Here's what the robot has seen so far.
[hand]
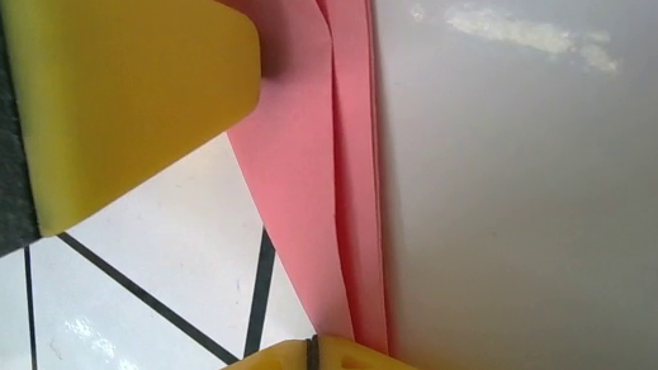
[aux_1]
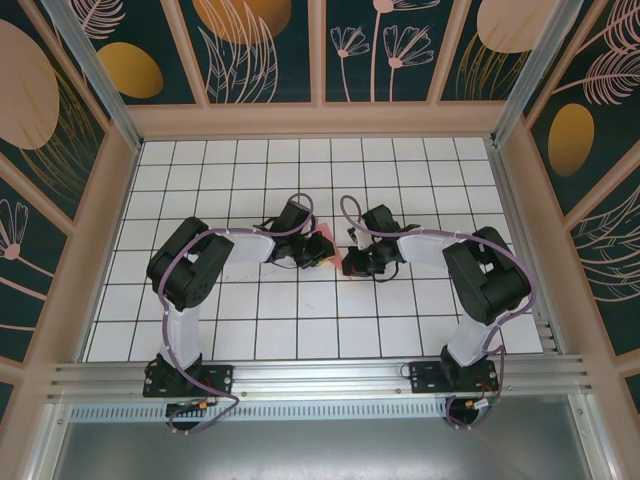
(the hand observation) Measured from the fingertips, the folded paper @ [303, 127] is 2 in away.
